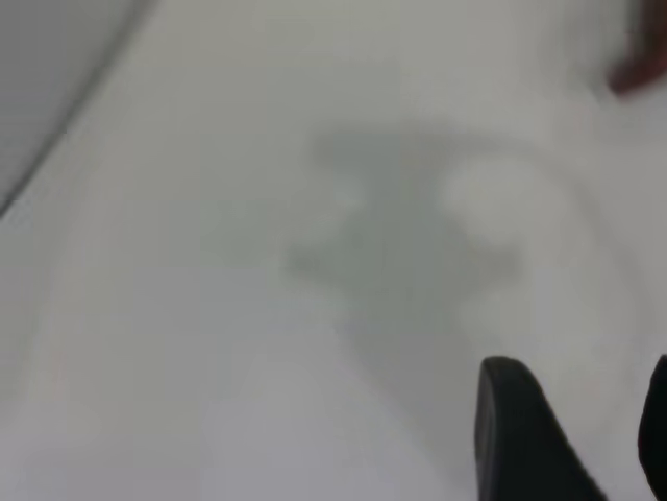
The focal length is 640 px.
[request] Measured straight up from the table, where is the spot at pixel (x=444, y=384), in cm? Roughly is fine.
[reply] 0
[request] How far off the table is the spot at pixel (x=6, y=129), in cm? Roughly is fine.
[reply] 7
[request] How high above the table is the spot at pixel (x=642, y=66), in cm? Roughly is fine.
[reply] 2
